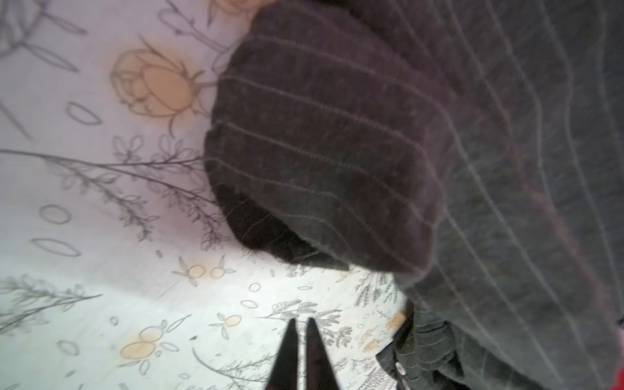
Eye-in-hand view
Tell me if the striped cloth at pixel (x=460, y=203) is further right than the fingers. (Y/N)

Y.

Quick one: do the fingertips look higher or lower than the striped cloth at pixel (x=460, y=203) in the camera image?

Lower.

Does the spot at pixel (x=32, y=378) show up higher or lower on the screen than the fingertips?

Lower.

